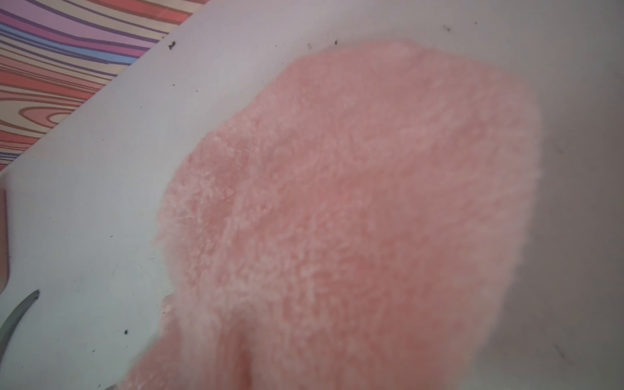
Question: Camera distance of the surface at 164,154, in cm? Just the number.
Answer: 21.3

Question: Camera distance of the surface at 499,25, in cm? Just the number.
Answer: 12.7

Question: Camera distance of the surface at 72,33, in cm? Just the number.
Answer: 26.1

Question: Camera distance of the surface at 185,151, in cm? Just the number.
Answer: 20.2

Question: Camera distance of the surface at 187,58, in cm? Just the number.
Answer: 23.2

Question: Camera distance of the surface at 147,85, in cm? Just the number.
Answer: 24.9

